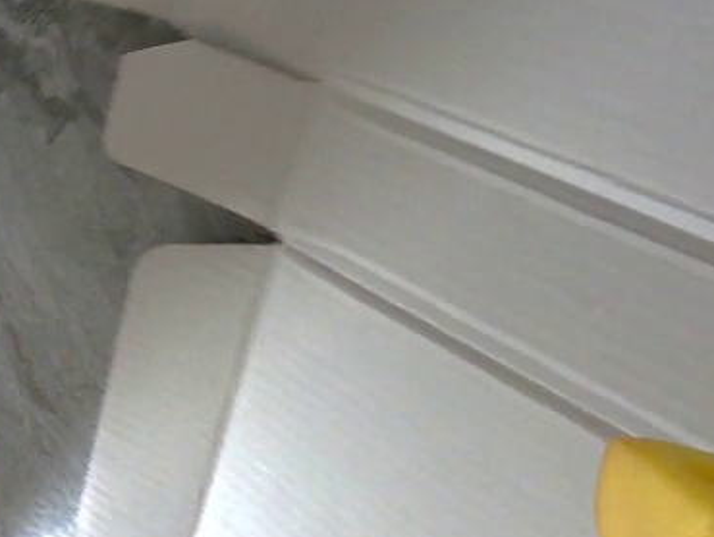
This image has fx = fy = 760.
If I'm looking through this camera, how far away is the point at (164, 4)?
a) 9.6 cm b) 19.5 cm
b)
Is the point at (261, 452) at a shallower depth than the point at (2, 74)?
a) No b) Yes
b)
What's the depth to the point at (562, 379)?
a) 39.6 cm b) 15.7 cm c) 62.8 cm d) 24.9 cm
b)
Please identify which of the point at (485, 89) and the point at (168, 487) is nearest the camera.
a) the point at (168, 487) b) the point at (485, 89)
b)
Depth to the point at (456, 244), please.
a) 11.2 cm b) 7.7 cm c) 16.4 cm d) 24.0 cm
c)
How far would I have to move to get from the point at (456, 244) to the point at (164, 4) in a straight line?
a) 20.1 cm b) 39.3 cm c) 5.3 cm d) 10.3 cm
d)
